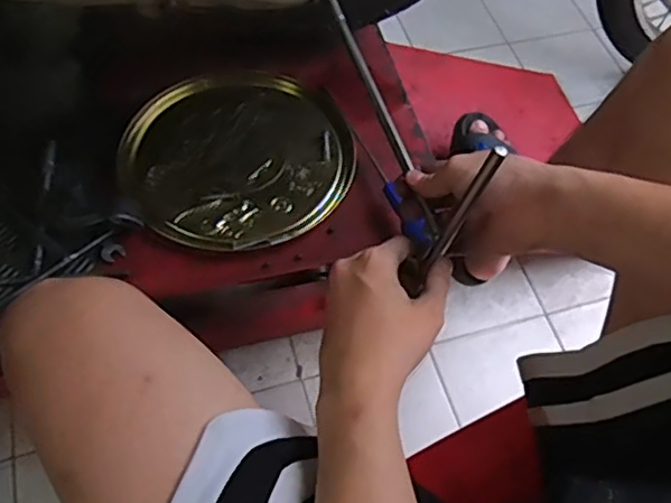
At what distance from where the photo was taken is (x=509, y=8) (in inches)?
56.77

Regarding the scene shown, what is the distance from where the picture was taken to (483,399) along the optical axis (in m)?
0.97

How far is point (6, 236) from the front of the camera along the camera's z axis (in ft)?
2.32

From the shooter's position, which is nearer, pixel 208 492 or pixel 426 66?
pixel 208 492

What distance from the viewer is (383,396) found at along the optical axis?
0.39 meters

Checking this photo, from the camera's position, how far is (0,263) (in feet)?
2.26

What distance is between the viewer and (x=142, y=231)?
0.71 m

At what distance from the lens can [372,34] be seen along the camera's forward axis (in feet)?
2.85

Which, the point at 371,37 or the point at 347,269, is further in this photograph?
the point at 371,37

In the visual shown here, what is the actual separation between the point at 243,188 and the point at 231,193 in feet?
0.06

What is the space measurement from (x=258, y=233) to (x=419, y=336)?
0.34 m

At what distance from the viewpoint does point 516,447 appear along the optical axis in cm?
53.7

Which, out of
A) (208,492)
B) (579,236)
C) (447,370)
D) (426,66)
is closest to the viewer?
(208,492)

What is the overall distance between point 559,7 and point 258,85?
925 millimetres

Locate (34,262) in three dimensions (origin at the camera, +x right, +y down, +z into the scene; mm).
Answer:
(-305, 11, 680)

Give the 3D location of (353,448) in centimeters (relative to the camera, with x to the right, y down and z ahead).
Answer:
(1.0, 10.8, 36.1)

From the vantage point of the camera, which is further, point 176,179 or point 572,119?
point 572,119

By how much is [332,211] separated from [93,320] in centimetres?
37.3

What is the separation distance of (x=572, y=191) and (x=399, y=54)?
0.77m

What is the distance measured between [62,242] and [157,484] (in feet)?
1.28

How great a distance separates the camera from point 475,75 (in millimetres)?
1176

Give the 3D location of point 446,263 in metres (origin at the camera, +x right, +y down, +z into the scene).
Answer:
(0.080, 0.009, 0.472)

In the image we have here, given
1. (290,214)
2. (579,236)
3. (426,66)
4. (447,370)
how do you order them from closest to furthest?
1. (579,236)
2. (290,214)
3. (447,370)
4. (426,66)
